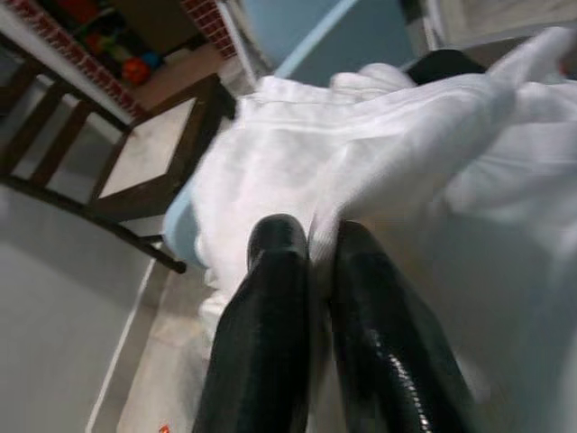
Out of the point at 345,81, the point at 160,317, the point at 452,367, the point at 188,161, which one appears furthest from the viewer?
the point at 160,317

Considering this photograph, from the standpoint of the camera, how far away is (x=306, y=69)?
409 mm

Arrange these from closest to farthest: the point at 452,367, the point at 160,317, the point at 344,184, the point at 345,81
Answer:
the point at 452,367, the point at 344,184, the point at 345,81, the point at 160,317

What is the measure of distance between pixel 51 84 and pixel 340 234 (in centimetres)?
115.6

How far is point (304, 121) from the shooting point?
16.4 centimetres

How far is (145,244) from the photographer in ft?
3.520

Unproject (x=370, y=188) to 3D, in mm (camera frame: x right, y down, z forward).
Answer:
(19, -7, 89)

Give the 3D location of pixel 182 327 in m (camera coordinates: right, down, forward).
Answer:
(-0.321, 0.330, 1.082)

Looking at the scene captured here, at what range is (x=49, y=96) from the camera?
3.138 ft

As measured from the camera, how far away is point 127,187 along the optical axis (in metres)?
0.894

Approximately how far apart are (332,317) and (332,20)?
0.418 meters

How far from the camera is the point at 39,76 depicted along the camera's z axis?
0.971 m

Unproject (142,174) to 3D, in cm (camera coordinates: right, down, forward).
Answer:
(-35.8, -10.1, 88.3)

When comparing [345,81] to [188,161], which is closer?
[345,81]

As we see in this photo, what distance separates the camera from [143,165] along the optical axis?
90.2 cm

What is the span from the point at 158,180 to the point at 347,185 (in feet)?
2.643

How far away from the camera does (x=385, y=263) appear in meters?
0.071

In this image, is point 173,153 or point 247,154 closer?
point 247,154

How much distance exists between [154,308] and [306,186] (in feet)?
3.845

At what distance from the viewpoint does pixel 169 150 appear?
0.869 metres

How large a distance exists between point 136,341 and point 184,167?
2.046 ft

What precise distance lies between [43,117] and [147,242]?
16.48 inches
